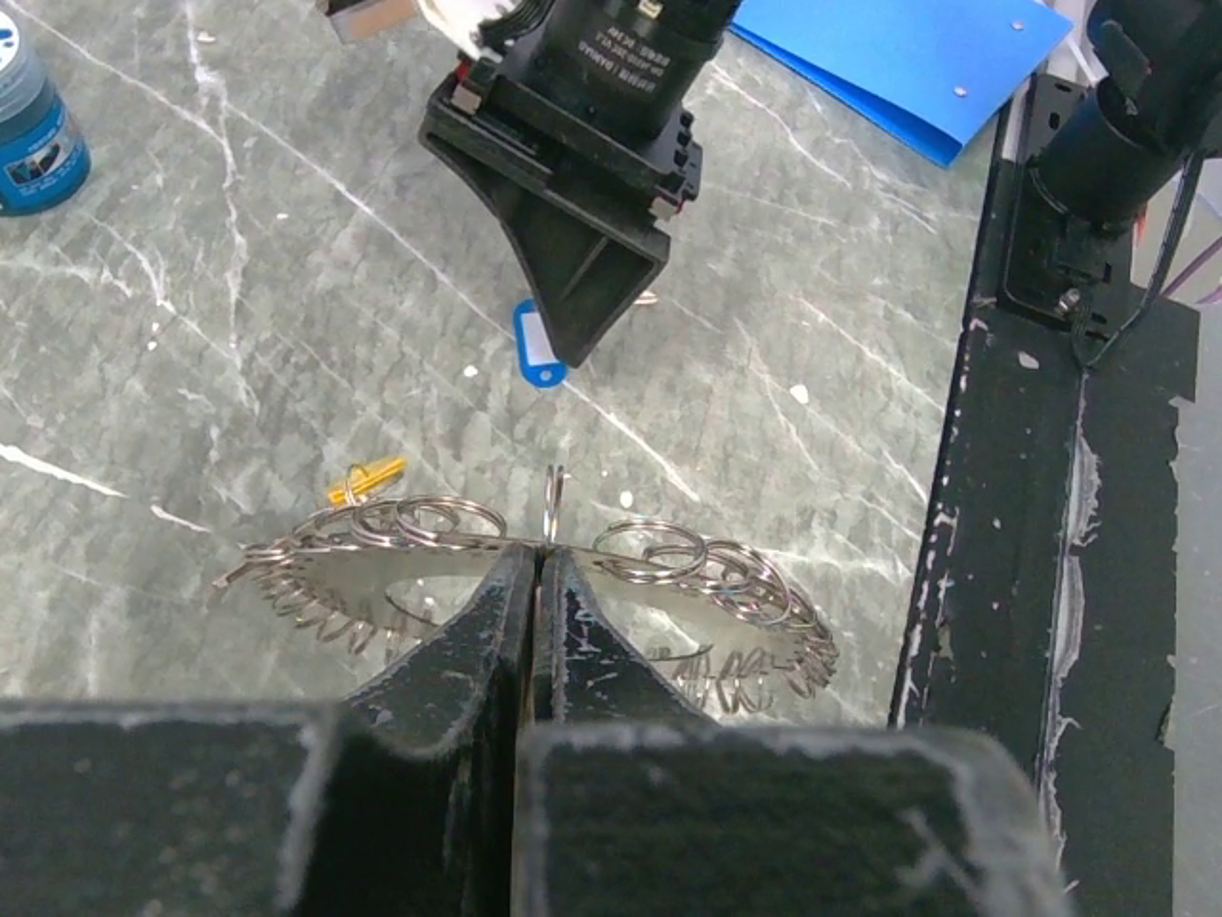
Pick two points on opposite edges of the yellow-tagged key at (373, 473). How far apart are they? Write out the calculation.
Physical span ≈ 3.5 cm
Endpoints: (329, 498), (401, 458)
Span in pixels = √((401 − 329)² + (498 − 458)²) = 82 px
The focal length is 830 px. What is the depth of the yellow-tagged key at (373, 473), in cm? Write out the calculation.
Distance = focal length × physical span / span in pixels = 830 × 3.5 / 82 = 35.4 cm
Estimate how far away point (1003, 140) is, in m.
0.505
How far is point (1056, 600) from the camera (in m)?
0.369
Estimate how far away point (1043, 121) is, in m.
0.501
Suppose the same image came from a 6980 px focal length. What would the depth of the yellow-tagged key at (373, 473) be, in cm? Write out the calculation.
Distance = focal length × physical span / span in pixels = 6980 × 3.5 / 82 = 297.9 cm
